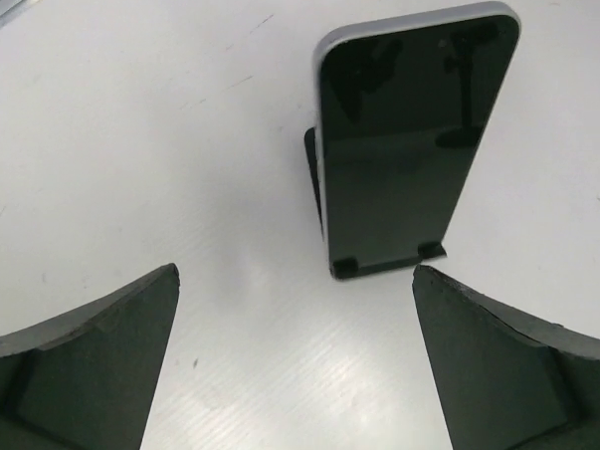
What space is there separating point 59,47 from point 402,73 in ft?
0.939

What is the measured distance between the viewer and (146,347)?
117mm

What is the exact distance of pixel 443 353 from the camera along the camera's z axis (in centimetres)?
11.8

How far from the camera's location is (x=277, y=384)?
0.931 feet

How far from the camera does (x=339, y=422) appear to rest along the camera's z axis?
282 millimetres

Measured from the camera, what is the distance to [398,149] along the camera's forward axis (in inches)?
6.51

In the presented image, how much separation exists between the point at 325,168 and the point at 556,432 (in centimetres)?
12.3

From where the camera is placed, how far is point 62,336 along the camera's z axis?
0.266 feet

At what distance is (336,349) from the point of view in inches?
11.17

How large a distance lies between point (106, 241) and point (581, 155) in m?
0.359

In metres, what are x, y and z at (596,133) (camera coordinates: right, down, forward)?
(0.219, -0.067, 0.286)

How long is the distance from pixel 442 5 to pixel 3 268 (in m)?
0.386

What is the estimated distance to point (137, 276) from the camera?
11.40 inches

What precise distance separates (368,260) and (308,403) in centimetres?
12.3

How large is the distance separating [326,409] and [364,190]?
18.0 cm

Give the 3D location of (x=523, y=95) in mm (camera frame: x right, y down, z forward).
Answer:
(166, -97, 288)

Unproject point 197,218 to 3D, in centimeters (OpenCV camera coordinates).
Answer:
(-7.6, -0.5, 29.0)

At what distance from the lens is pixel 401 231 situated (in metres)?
0.217
